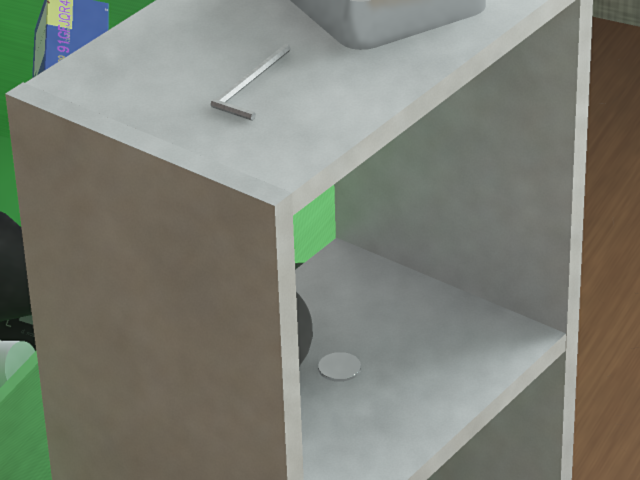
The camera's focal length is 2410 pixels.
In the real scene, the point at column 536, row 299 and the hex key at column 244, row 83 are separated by 1 ft, point to point.
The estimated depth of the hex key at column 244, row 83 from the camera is 4 ft.
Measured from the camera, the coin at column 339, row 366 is 4 ft away.
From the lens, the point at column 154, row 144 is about 3 ft away.
